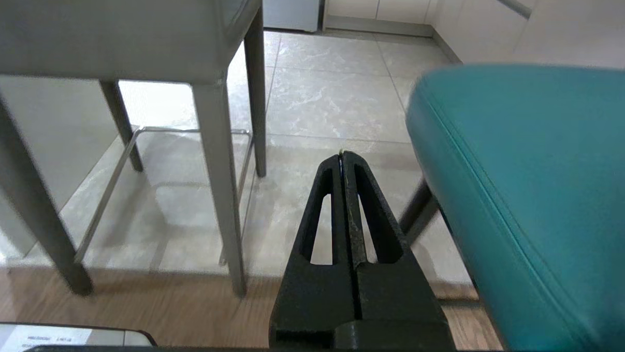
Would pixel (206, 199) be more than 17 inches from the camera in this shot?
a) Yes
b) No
a) Yes
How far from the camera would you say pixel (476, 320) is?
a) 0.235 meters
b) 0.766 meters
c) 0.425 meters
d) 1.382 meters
b) 0.766 meters
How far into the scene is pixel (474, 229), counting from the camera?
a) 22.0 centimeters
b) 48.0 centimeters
a) 22.0 centimeters
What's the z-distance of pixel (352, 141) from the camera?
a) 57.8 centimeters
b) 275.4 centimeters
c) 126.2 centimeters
c) 126.2 centimeters
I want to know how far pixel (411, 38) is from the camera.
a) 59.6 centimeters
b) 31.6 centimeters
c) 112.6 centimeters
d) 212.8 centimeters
d) 212.8 centimeters
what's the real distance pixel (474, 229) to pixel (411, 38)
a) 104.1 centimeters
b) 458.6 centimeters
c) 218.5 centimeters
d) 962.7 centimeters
c) 218.5 centimeters
